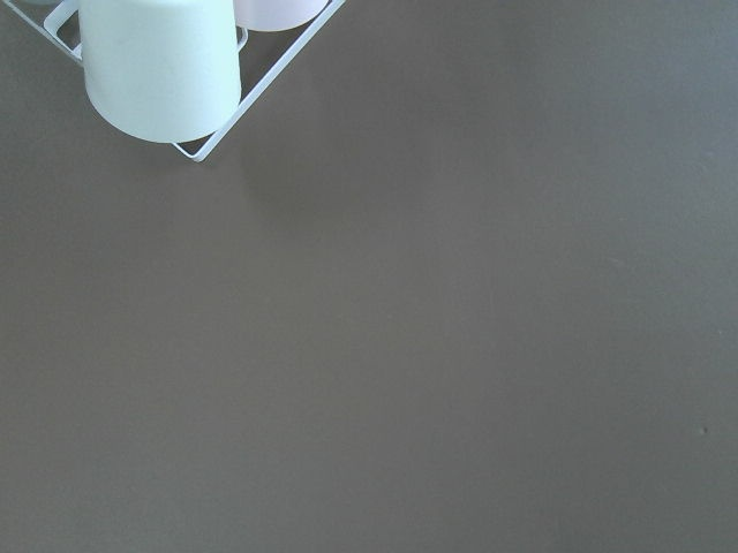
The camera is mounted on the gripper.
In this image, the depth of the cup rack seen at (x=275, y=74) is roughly 32 cm.
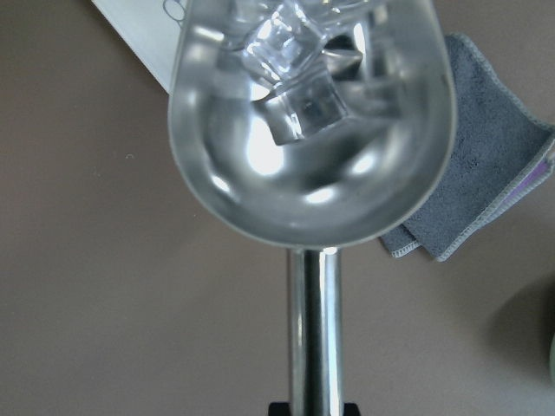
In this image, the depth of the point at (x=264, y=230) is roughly 13 cm.
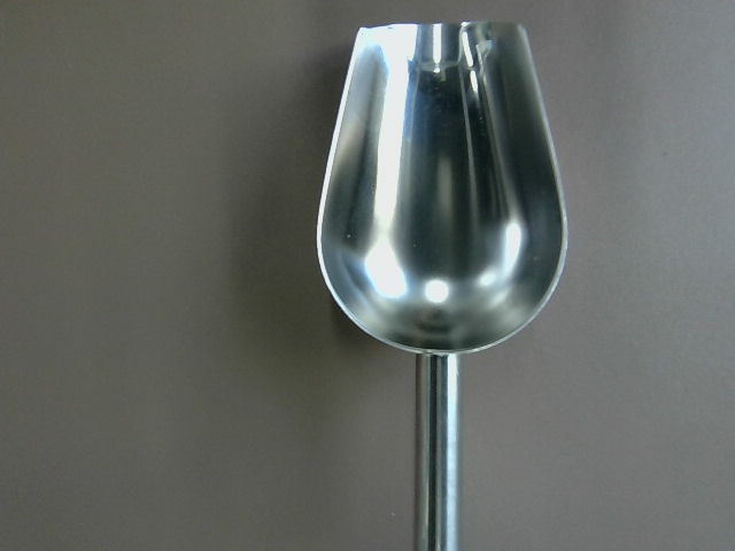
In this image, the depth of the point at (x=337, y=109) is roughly 24 cm.
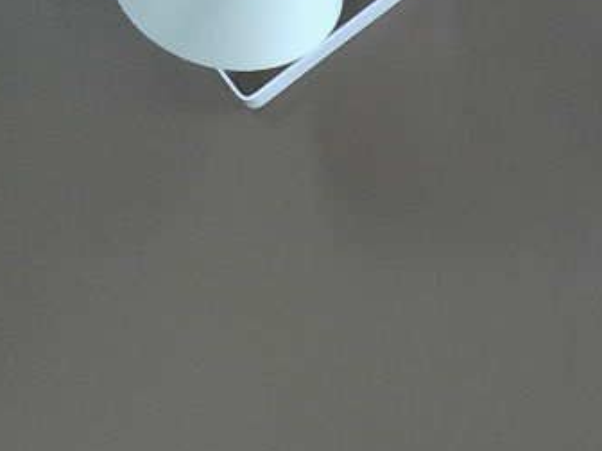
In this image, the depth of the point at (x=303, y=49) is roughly 25 cm.
